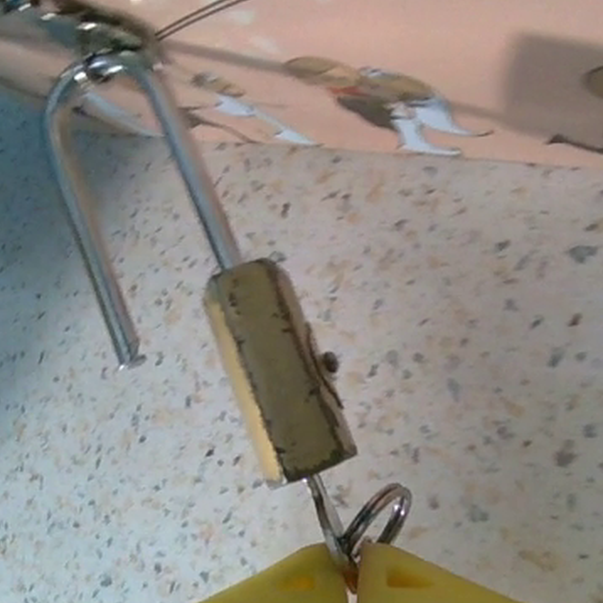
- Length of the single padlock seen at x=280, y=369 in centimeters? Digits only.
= 2.6
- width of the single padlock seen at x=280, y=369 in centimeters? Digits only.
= 1.1
